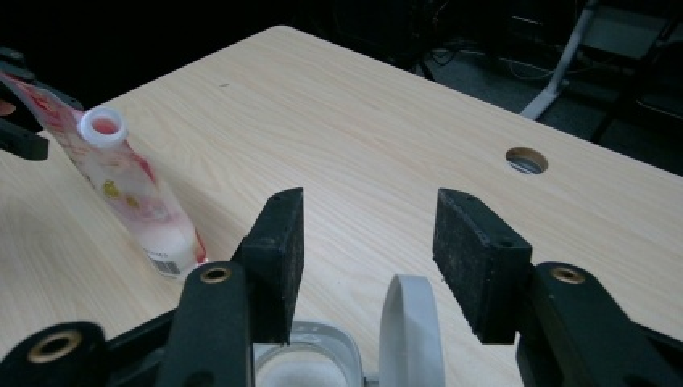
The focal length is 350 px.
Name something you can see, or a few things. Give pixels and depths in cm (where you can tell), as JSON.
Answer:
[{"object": "white open spout", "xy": [102, 126], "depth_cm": 18.7}, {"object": "jar", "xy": [302, 366]}, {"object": "pouch", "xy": [134, 189], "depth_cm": 23.5}]

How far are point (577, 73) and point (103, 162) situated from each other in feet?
6.582

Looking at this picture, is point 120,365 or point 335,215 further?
point 335,215

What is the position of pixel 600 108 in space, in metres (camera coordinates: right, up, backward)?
(1.107, 0.360, -1.485)

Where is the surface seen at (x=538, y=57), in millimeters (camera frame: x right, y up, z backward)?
(993, 681, -1745)

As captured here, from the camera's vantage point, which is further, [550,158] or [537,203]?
[550,158]

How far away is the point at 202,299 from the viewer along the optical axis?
6.1 cm

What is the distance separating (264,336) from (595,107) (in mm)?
1840

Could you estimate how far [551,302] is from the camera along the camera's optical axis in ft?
0.198

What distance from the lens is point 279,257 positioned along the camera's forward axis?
0.071 m

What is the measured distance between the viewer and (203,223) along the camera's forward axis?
0.379 meters

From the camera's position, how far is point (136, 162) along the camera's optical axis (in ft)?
0.703

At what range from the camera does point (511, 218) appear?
37.2 cm

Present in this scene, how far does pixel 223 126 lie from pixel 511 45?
5.962ft

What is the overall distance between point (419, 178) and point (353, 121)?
0.440ft

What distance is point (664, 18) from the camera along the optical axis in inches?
46.41

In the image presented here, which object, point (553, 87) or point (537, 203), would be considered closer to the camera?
point (537, 203)

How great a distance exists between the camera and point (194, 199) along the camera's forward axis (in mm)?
402
